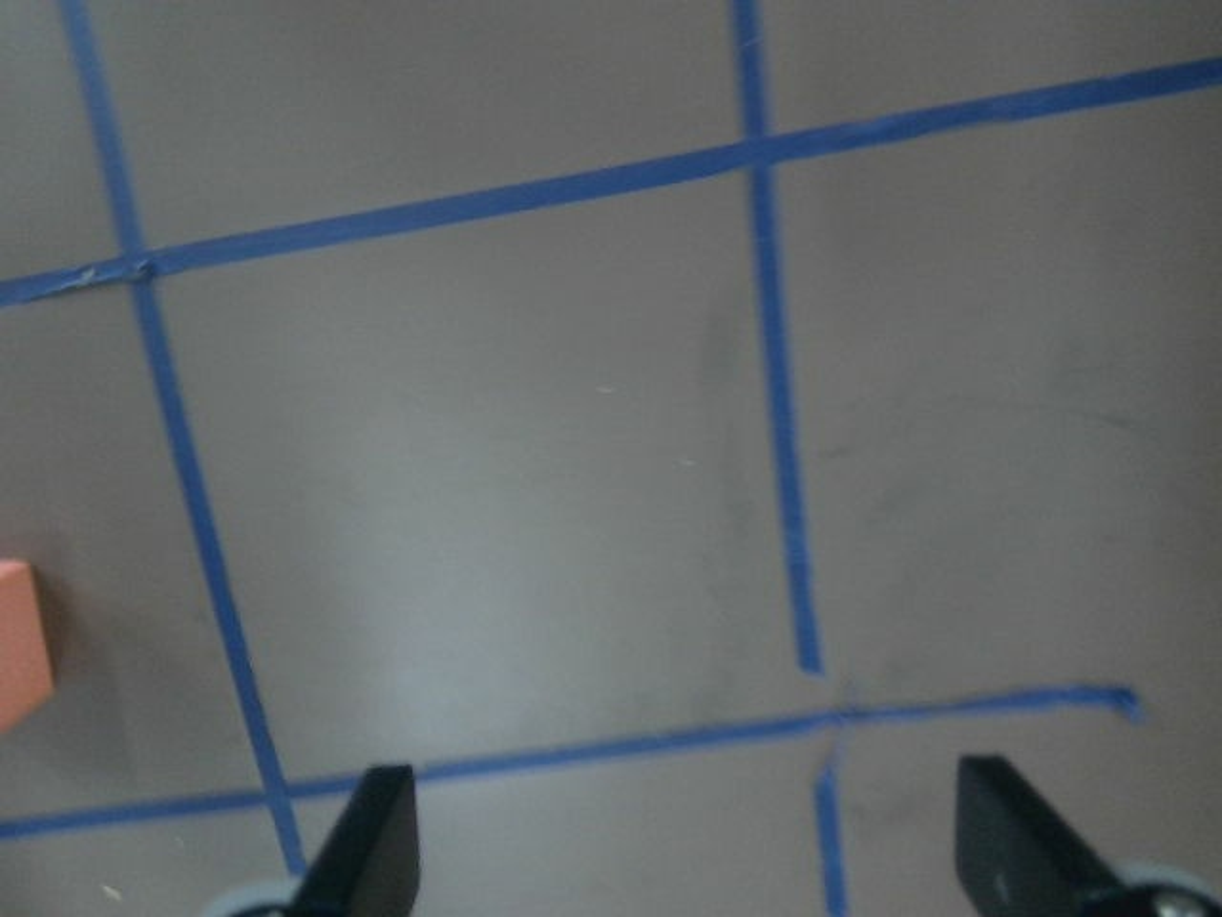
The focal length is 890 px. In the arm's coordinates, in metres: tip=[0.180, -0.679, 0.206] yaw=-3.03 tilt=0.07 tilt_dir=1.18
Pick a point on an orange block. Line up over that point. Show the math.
Orange block: pixel (27, 686)
Spot straight below the gripper: (666, 517)
Offset right in the image ≈ -0.271 m
Offset up in the image ≈ -0.067 m
Image right, in the arm's axes = (cos(yaw), sin(yaw)) = (cos(-3.03), sin(-3.03)) = (-0.994, -0.111)
Image up, in the arm's axes = (-sin(yaw), cos(yaw)) = (0.111, -0.994)
Move = offset right · image right + offset up · image up = -0.271 · (-0.994, -0.111) + (-0.067) · (0.111, -0.994) = (0.262, 0.097) m
Target = tip + move = (0.180, -0.679) + (0.262, 0.097) = (0.442, -0.582) m
Distance to move = √(0.262² + 0.097²) = 0.279 m
Lined up before moving (within 0.02 m)? 0.279 ≥ 0.02, so no
